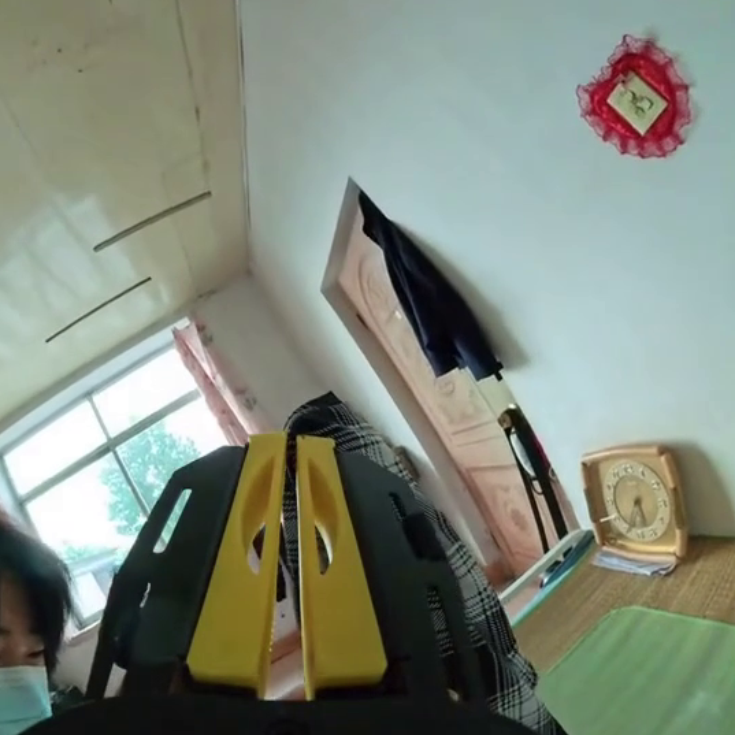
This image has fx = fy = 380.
Farther one, the spot at pixel (393, 208) or the spot at pixel (189, 401)? Answer: The spot at pixel (189, 401).
Find the distance between the spot at pixel (189, 311) and the camera. Measure in meters. Answer: 3.63 m.
So how far away from us is the spot at pixel (137, 416) in this picture in meters? Answer: 3.56 m.
The spot at pixel (155, 375) — depth in meters? Answer: 3.70 m.
